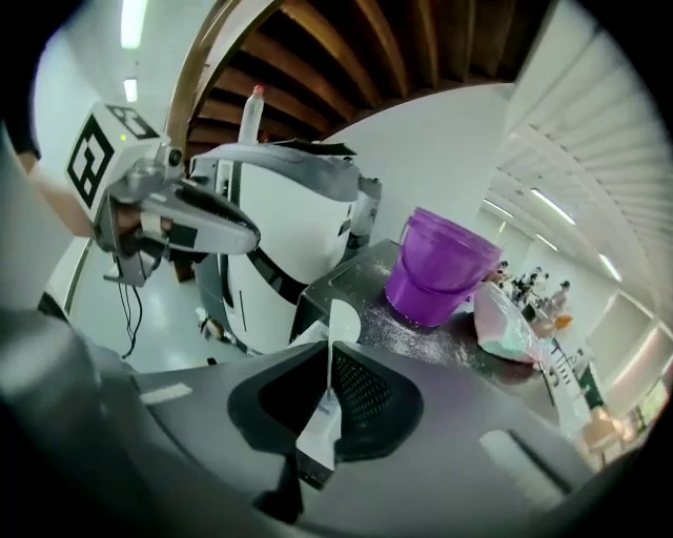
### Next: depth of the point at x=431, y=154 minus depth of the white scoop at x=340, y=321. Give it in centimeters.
Something like 95.5 cm.

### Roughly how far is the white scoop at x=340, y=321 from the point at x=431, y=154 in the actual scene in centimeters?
Best guess: 161.0 cm.

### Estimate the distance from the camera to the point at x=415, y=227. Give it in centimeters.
It's roughly 22.0 cm from the lens.

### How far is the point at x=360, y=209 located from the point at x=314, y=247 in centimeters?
I'd say 69.0 cm.

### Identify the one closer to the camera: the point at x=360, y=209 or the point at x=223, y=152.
The point at x=223, y=152 is nearer the lens.

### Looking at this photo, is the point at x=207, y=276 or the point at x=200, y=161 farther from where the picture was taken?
Looks like the point at x=207, y=276.

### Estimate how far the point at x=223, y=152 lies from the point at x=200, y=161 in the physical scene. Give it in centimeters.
They're about 12.5 cm apart.

